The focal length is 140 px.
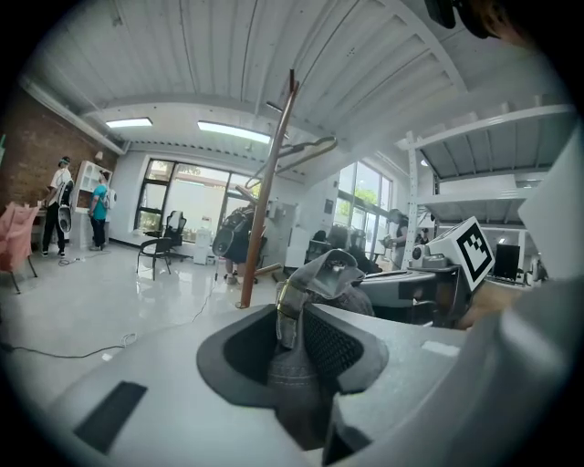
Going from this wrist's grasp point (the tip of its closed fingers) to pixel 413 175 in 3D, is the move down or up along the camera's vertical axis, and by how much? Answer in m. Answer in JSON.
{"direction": "up", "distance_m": 0.468}

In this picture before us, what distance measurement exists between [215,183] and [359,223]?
4941 mm

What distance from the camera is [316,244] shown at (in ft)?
12.67

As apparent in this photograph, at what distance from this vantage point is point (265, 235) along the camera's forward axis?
3301 mm

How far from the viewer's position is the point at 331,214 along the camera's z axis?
4270 mm

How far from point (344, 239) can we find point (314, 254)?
1123mm

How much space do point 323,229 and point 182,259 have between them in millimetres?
3937

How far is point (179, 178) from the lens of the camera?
3052 mm

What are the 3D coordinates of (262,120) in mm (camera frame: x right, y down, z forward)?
(-490, -1930, 1915)

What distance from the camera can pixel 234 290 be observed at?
2.17 m

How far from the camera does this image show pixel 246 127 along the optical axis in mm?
2118

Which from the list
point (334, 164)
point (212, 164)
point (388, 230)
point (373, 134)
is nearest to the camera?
point (373, 134)

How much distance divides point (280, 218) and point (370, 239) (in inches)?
153.89

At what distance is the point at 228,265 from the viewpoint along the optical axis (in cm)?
234.8

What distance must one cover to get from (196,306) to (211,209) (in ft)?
8.93

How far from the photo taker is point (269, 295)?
2.26 m

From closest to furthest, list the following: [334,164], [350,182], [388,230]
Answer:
[334,164] → [350,182] → [388,230]

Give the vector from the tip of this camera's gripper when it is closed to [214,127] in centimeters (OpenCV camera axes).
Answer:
(-121.2, -175.2, 157.0)

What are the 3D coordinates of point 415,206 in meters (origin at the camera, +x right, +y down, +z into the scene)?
(0.826, -0.188, 0.726)

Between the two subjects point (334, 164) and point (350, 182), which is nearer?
point (334, 164)

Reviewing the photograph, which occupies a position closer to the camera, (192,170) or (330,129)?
(330,129)

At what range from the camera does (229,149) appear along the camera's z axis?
116.31 inches

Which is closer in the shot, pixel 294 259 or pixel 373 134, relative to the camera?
pixel 373 134

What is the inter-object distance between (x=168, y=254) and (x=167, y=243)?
1294 millimetres

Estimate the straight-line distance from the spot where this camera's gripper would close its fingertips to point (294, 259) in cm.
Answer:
345.6

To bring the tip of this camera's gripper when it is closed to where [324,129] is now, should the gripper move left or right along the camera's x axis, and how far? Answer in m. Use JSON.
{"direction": "right", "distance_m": 0.557}

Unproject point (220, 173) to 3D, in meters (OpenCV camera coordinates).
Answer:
(-1.995, -1.719, 3.444)
